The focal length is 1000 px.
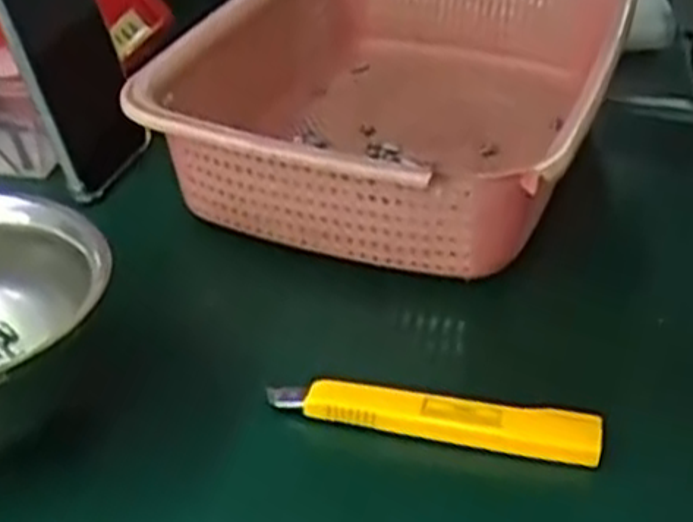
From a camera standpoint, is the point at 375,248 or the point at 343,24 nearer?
the point at 375,248

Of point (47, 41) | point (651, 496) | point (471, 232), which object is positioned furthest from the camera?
point (47, 41)

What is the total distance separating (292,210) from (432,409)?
0.126 meters

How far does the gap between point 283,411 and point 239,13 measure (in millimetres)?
318

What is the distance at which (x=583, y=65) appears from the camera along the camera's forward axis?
24.18 inches

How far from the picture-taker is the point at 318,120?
0.602 m

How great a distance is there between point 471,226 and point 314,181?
0.238 ft

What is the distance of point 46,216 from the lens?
15.64 inches

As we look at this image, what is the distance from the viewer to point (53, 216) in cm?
39.7

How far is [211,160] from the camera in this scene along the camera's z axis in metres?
0.468

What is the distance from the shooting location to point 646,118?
0.637 metres

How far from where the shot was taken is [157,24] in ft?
2.173

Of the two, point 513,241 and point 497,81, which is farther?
point 497,81

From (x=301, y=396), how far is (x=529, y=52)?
33.4 centimetres

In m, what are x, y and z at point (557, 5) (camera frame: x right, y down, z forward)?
(0.130, -0.158, 0.614)

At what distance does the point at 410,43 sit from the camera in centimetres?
66.3

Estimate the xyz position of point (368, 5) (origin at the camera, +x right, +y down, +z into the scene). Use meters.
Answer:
(0.015, -0.169, 0.662)

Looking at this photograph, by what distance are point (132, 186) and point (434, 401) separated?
225mm

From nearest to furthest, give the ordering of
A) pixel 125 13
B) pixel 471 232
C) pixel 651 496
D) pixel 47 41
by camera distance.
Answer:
pixel 651 496 → pixel 471 232 → pixel 47 41 → pixel 125 13

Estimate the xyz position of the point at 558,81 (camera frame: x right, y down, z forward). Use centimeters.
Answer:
(13.4, -11.3, 62.8)

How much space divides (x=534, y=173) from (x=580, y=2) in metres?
0.239

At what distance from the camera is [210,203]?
19.21 inches
